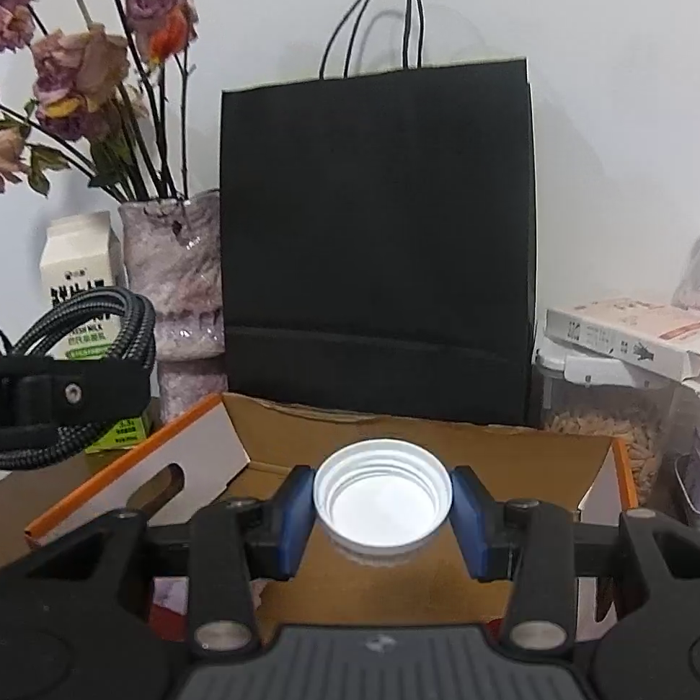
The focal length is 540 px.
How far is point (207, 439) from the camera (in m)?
0.42
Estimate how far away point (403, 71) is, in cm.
33.7
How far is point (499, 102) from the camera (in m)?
0.31
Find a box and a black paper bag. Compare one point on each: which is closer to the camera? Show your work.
Box: pixel (699, 350), depth ≈ 28.4 cm
Black paper bag: pixel (379, 201), depth ≈ 36.9 cm
Depths: 28.4 < 36.9
Closer to the camera: box
